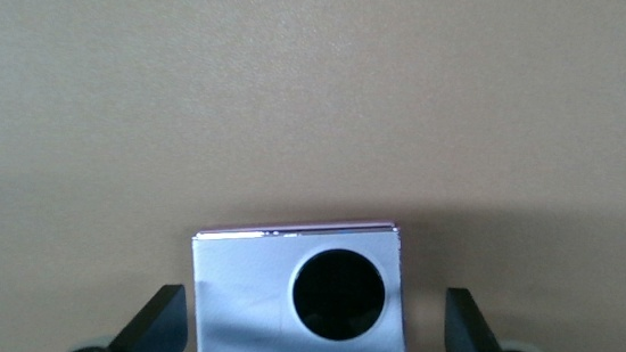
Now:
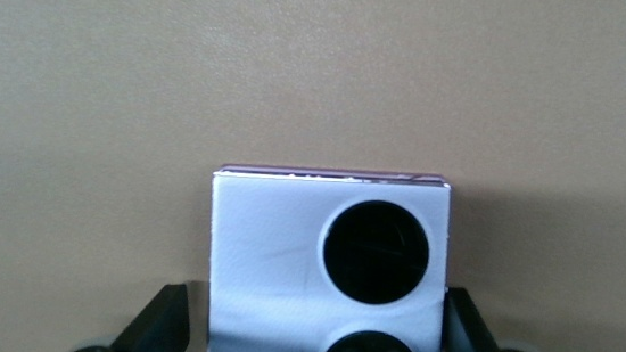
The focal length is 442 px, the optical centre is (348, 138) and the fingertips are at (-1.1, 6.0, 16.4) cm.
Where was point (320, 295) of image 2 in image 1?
[294, 336]
